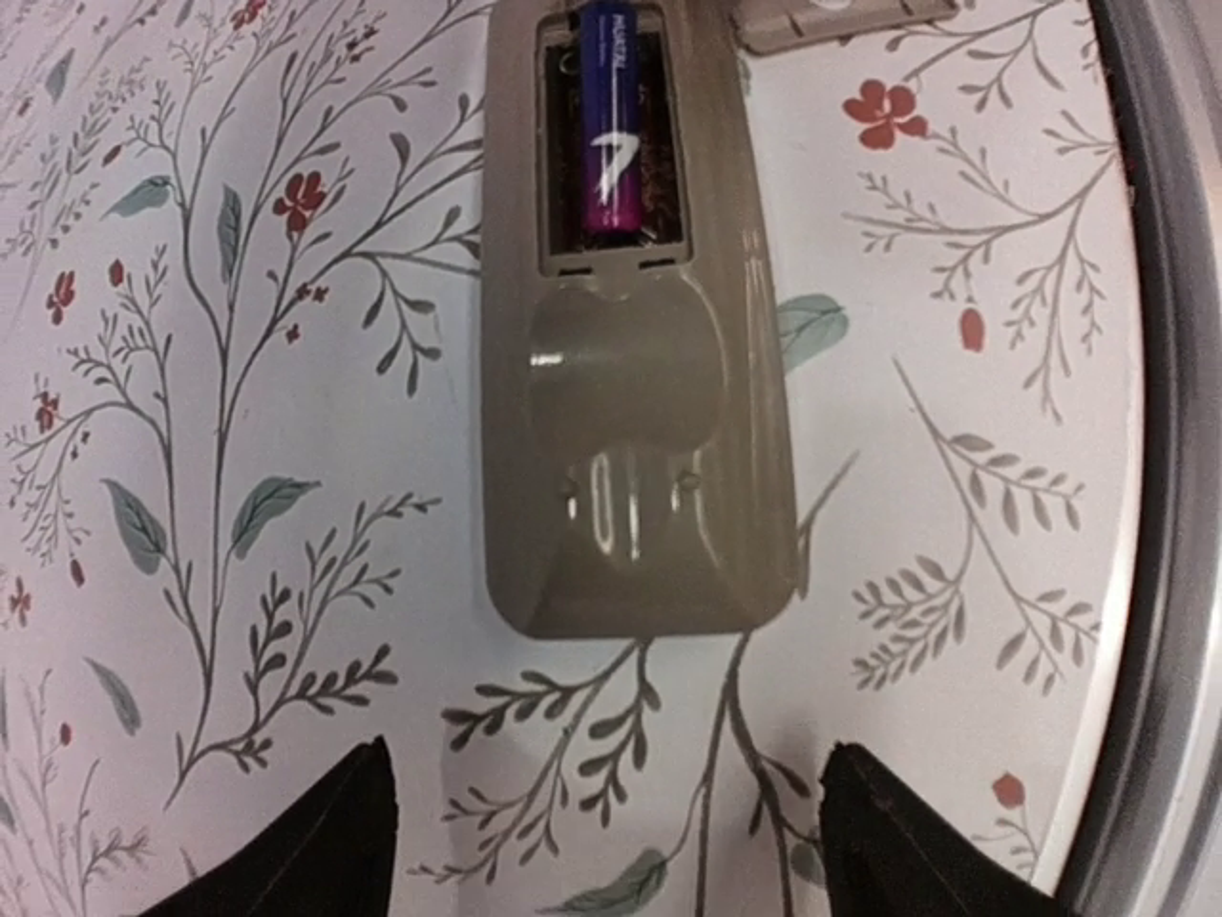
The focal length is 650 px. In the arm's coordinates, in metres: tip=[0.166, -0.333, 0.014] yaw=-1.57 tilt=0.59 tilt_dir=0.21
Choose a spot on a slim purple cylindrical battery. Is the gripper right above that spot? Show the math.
Slim purple cylindrical battery: at (604, 23)
Where the gripper would land: (620, 751)
Offset right in the picture ~ 0.001 m
Offset up in the picture ~ 0.126 m
Picture right, in the arm's axes = (cos(yaw), sin(yaw)) = (cos(-1.57), sin(-1.57)) = (0.001, -1.000)
Picture up, in the arm's axes = (-sin(yaw), cos(yaw)) = (1.000, 0.001)
Move = offset right * picture right + offset up * picture up = 0.001 * (0.001, -1.000) + 0.126 * (1.000, 0.001) = (0.126, -0.001) m
Goal = tip + move = (0.166, -0.333) + (0.126, -0.001) = (0.292, -0.334) m
Length of the move = sqrt(0.126**2 + (-0.001)**2) = 0.126 m
Lined up (within 0.02 m)? 0.126 >= 0.02, so no
